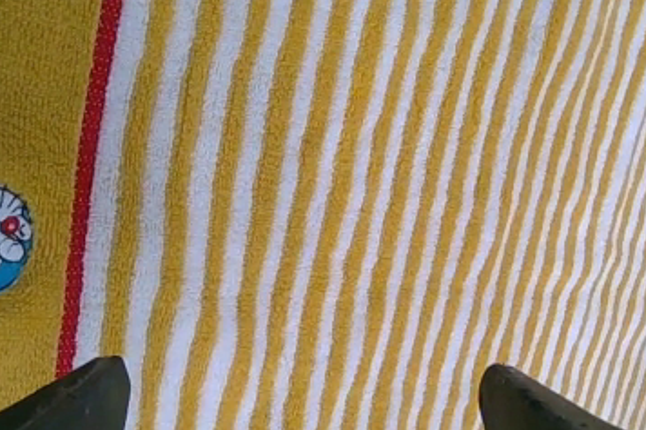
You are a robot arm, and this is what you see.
[request] From the fingertips, how far forward (along the gripper axis) is the striped towel @ [323, 135]?
[reply] ~12.2cm
[request] What's the lateral misalignment of the striped towel @ [323, 135] relative to the jaws?
[reply] 0.5cm to the right
